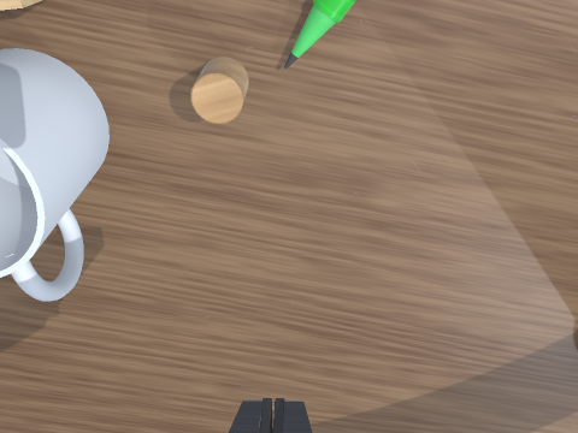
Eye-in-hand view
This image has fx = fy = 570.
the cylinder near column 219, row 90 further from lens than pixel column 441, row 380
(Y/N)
N
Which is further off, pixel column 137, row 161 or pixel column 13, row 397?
pixel column 13, row 397
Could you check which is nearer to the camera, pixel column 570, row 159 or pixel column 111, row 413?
pixel column 570, row 159
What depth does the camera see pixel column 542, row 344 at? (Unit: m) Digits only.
0.394
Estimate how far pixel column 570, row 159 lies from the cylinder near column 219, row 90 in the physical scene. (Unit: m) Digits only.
0.204
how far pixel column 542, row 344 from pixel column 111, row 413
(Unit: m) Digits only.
0.319
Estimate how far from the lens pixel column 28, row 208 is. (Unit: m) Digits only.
0.320
